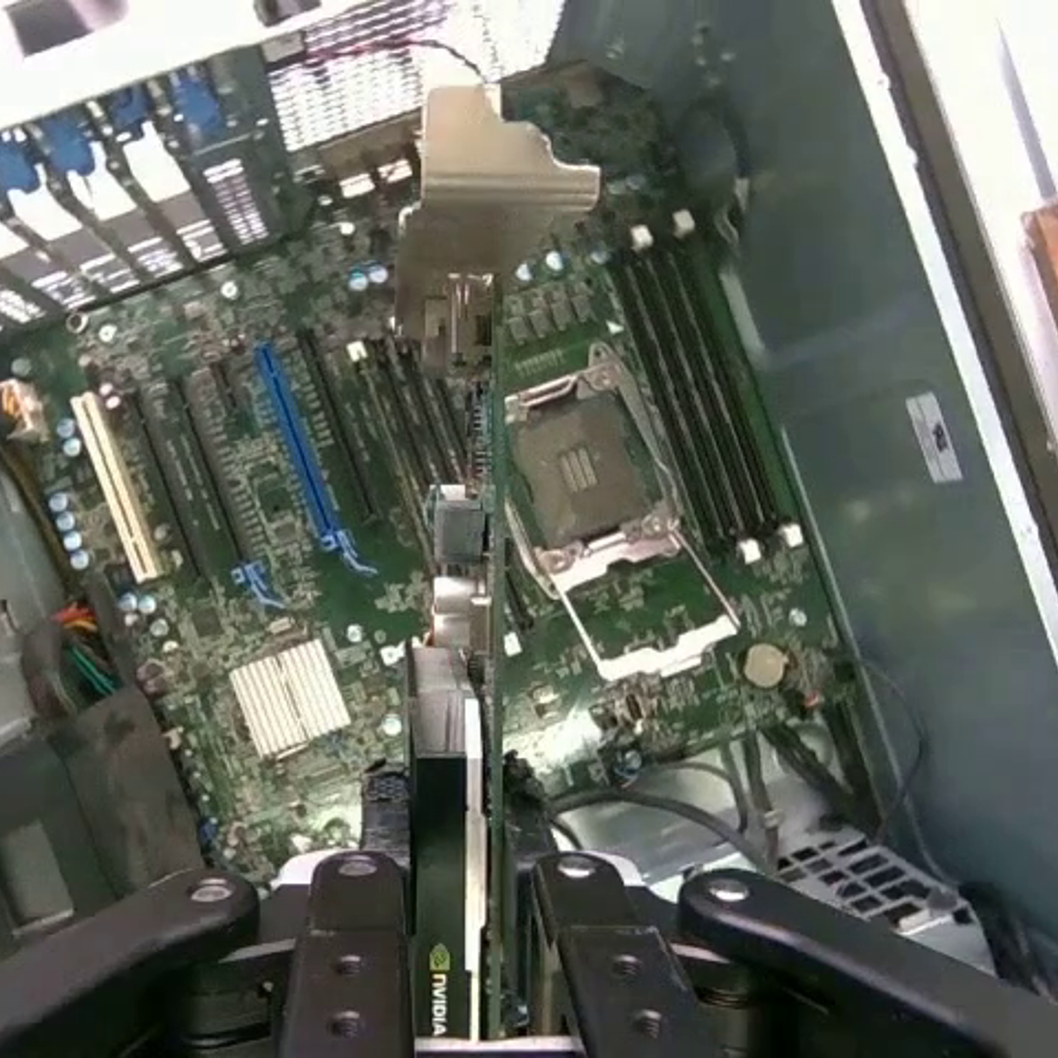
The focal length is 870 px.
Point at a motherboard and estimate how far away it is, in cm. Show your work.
Location: (243, 435)
Edge pixels: (99, 613), (745, 365)
Span in the image = √((745 − 99)² + (613 − 365)²) = 692 px
Actual span ≈ 31.2 cm
Distance from the camera = focal length × actual span ÷ span in the image = 870 × 31.2 ÷ 692 = 39.2 cm
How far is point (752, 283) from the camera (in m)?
0.380
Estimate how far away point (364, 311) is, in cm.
39.3
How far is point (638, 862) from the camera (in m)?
0.411
